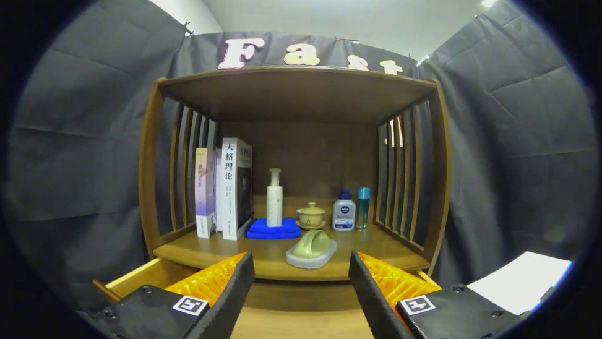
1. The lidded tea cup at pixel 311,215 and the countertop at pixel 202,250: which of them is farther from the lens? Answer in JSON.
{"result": "lidded tea cup"}
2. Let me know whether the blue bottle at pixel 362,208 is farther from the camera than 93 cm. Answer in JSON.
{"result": false}
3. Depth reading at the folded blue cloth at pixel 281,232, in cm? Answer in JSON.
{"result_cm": 47.1}
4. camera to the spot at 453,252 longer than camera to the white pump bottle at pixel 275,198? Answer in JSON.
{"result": true}
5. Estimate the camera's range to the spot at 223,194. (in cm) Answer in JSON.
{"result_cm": 43.3}
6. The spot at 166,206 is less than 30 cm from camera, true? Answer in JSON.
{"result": false}
